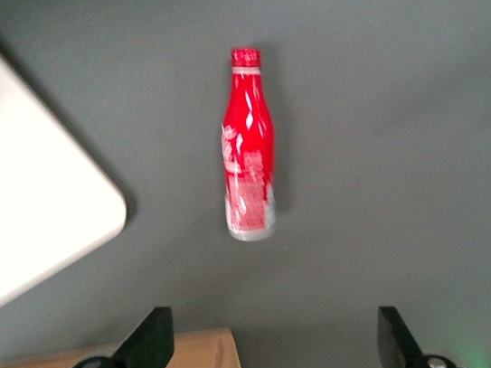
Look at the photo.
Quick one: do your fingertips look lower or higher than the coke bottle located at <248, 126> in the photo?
lower
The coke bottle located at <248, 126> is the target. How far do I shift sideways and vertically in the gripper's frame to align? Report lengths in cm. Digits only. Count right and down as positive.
[-3.3, -9.4]
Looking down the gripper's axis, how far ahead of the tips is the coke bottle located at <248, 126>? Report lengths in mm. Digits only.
182
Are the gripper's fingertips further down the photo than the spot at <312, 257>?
yes
